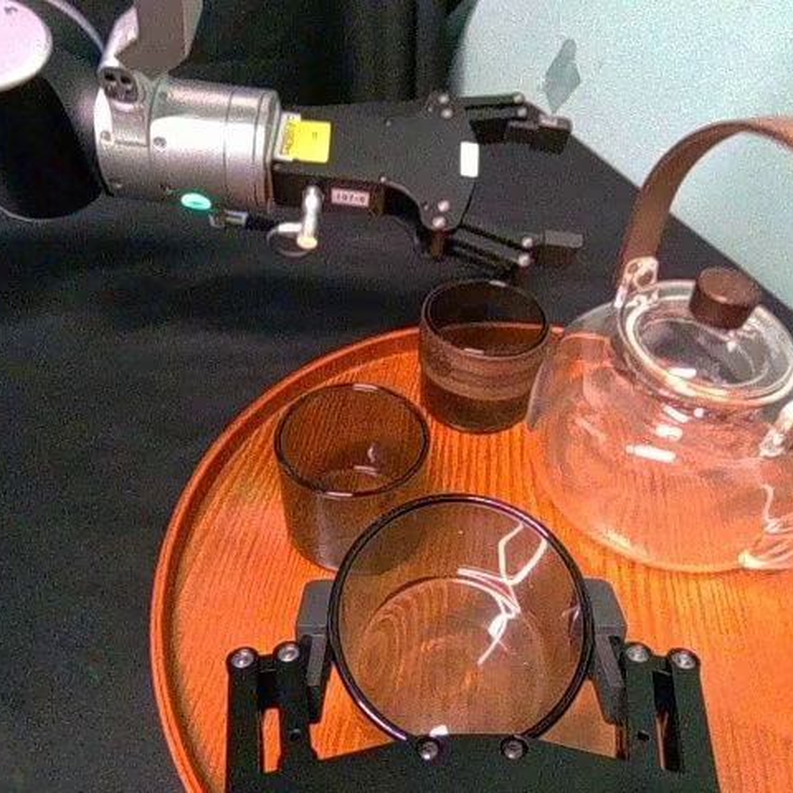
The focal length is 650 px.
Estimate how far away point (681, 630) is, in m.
0.285
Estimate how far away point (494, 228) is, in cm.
30.5
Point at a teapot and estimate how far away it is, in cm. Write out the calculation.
Pixel: (686, 430)
Edges: (707, 128), (724, 569)
Size in the image = √((724 - 707)² + (569 - 128)²) = 441 px
Real size ≈ 18.4 cm
Depth = focal length × real size / size in the image = 650 × 18.4 / 441 = 27.1 cm
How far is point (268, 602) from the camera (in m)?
0.283
